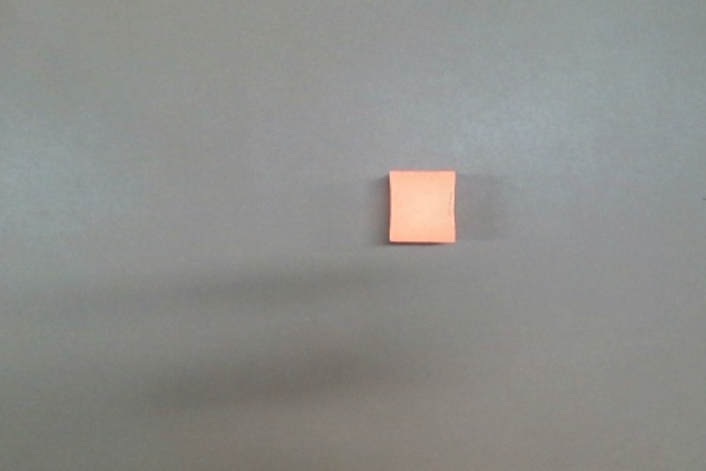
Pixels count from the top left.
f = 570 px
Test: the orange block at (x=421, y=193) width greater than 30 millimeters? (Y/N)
Y.
